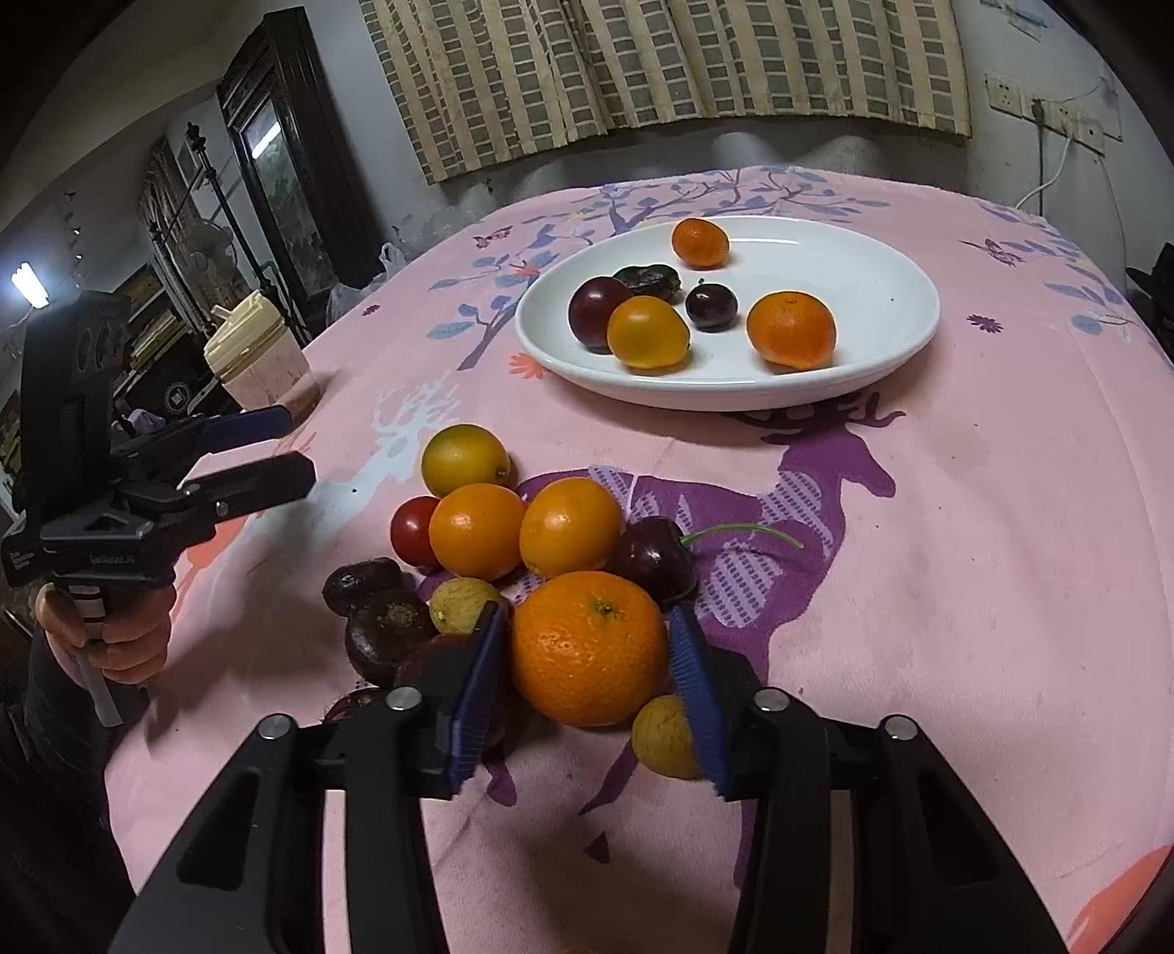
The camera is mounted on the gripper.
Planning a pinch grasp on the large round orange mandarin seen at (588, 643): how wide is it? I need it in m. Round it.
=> ~0.04 metres
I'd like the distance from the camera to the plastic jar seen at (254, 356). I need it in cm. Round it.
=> ~29 centimetres
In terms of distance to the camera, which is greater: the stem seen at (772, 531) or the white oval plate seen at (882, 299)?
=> the white oval plate
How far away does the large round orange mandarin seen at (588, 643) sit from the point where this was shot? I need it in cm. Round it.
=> ~11 centimetres
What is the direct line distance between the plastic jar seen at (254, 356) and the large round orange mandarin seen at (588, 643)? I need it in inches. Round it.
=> ~14 inches
